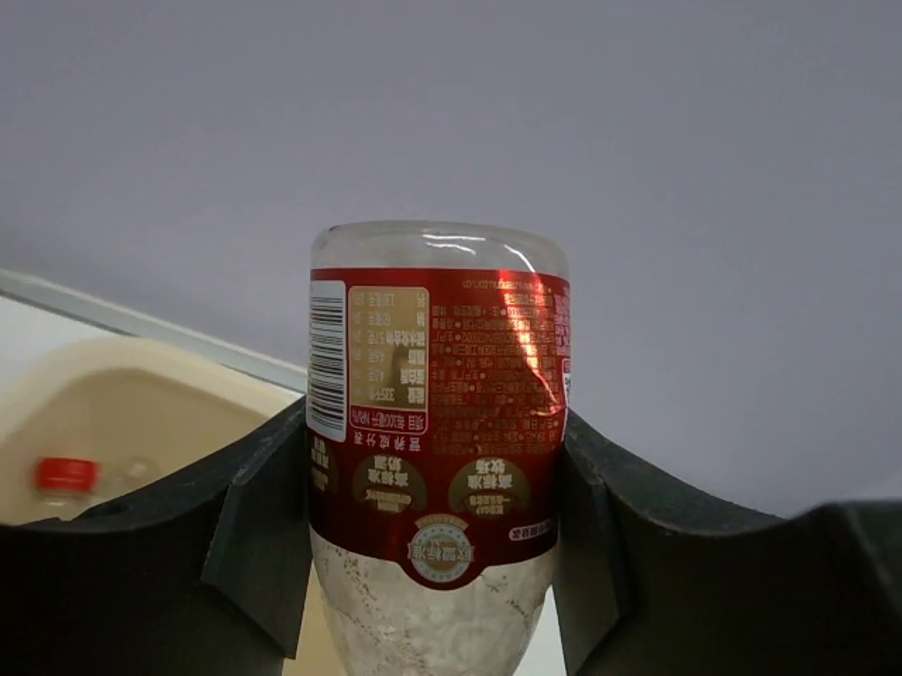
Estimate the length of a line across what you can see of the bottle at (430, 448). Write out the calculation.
Actual size ≈ 4.7 cm
Endpoints: (309, 448), (561, 448)
Size in pixels = 561 − 309 = 252 px
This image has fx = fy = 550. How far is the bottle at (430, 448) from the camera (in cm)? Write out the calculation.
Distance = focal length × actual size ÷ size in pixels = 550 × 4.7 ÷ 252 = 10.3 cm
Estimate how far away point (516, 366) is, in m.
0.10
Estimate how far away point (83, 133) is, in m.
0.46
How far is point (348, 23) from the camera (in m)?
0.39
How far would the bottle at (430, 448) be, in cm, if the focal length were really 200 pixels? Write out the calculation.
Distance = focal length × actual size ÷ size in pixels = 200 × 4.7 ÷ 252 = 3.7 cm
